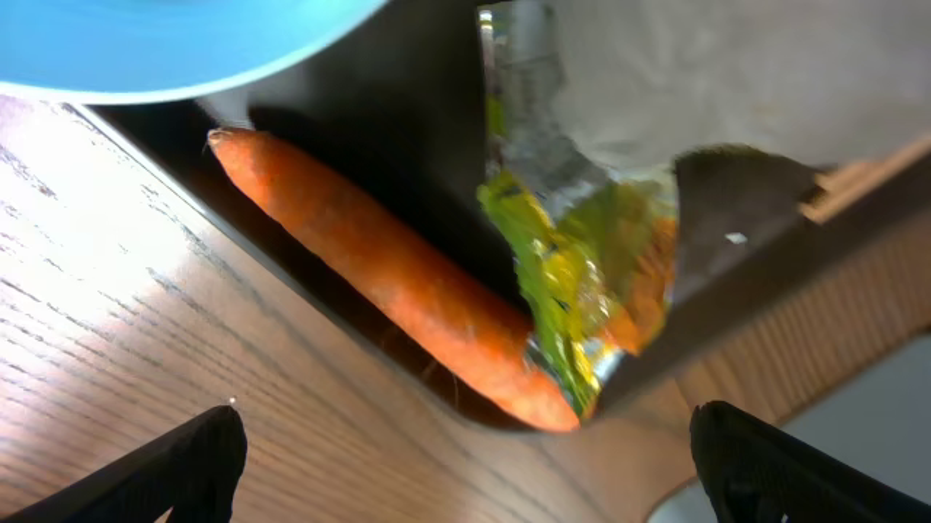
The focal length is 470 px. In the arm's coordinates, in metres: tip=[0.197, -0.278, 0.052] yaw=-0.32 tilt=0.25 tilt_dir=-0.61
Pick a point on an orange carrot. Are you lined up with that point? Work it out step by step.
Orange carrot: pixel (447, 311)
Spot straight below the gripper: (434, 325)
Gap right in the image ≈ 0.003 m
Gap up in the image ≈ 0.003 m
Image right, in the arm's axes = (cos(yaw), sin(yaw)) = (cos(-0.32), sin(-0.32)) = (0.949, -0.315)
Image up, in the arm's axes = (-sin(yaw), cos(yaw)) = (0.315, 0.949)
Move = gap right × image right + gap up × image up = 0.003 × (0.949, -0.315) + 0.003 × (0.315, 0.949) = (0.004, 0.002) m
New position = tip + move = (0.197, -0.278) + (0.004, 0.002) = (0.201, -0.276) m
Length of the move = √(0.004² + 0.002²) = 0.004 m
Lined up (within 0.02 m)? 0.004 < 0.02, so yes
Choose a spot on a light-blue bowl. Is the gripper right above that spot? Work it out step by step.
Light-blue bowl: pixel (92, 51)
Spot straight below the gripper: (434, 325)
Gap right in the image ≈ -0.060 m
Gap up in the image ≈ 0.067 m
Image right, in the arm's axes = (cos(yaw), sin(yaw)) = (cos(-0.32), sin(-0.32)) = (0.949, -0.315)
Image up, in the arm's axes = (-sin(yaw), cos(yaw)) = (0.315, 0.949)
Move = gap right × image right + gap up × image up = -0.060 × (0.949, -0.315) + 0.067 × (0.315, 0.949) = (-0.036, 0.082) m
New position = tip + move = (0.197, -0.278) + (-0.036, 0.082) = (0.161, -0.196) m
Length of the move = √((-0.036)² + 0.082²) = 0.090 m
Lined up (within 0.02 m)? 0.090 ≥ 0.02, so no
